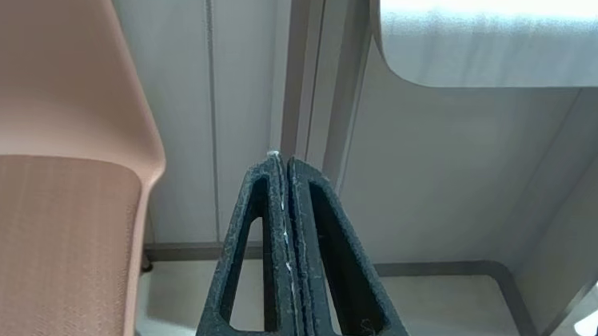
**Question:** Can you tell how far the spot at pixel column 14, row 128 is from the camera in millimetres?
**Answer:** 559

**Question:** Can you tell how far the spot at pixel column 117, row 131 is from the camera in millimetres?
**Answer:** 576

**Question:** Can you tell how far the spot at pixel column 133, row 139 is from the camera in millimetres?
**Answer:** 582

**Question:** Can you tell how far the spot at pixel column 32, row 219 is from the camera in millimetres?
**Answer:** 482

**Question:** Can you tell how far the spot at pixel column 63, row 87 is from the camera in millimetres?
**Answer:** 545

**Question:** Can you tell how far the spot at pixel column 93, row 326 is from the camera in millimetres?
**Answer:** 404

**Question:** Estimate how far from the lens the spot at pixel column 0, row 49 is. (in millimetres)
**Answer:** 506

